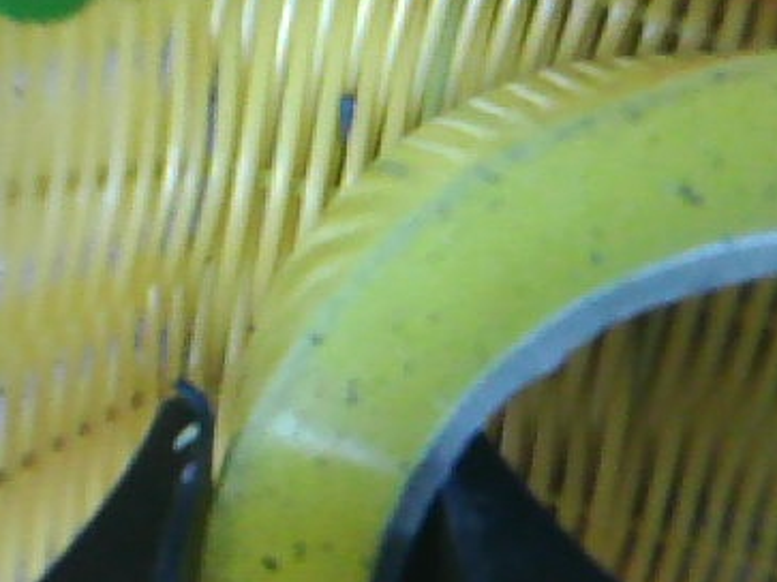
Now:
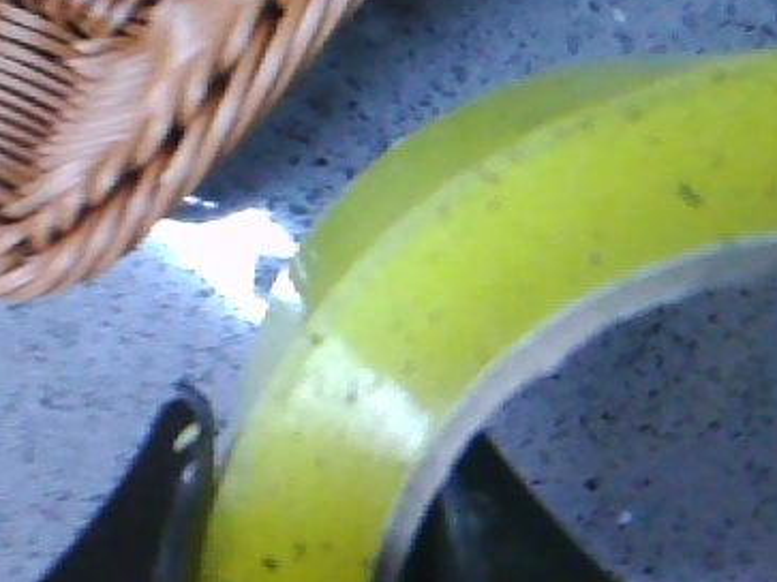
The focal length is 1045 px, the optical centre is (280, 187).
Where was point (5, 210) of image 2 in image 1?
out of view
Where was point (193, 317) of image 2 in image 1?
out of view
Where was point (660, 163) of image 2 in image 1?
moved
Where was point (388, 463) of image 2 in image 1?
moved
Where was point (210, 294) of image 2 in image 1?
out of view
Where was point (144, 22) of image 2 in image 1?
out of view
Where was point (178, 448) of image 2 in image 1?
on the gripper
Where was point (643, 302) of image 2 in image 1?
moved
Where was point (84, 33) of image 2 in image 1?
out of view
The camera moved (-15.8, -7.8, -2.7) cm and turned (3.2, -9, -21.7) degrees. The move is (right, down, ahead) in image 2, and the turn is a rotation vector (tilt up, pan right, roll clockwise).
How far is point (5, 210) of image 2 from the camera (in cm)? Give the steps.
In image 1: out of view, so can't triangulate
Estimated depth: about 17.8 cm
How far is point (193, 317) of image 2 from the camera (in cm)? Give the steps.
In image 1: out of view, so can't triangulate
Estimated depth: about 23.5 cm
